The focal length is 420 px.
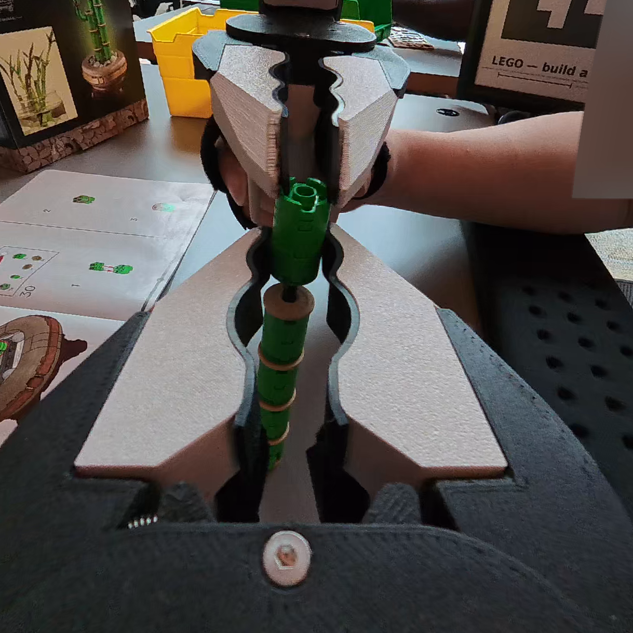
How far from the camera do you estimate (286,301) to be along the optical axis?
5.42 inches

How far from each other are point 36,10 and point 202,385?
0.447 m

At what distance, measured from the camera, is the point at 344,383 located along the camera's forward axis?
80mm

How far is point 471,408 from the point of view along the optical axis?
0.076m

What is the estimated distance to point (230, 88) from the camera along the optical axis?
13.0 cm

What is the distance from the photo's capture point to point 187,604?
50mm

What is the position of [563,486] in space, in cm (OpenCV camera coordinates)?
(3.6, 2.4, 6.6)

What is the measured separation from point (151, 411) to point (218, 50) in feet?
0.491

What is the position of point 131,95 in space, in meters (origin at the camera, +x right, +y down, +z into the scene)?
(-0.226, -0.270, 0.468)

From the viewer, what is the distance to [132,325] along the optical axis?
91 mm

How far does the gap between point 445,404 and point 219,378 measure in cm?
4.1

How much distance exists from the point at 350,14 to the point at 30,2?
49.8cm

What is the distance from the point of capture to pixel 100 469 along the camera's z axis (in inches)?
2.60

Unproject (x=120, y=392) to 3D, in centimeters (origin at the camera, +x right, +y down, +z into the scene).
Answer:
(-3.6, 1.3, 7.7)

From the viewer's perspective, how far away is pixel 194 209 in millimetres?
365

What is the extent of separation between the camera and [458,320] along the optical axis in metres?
0.094
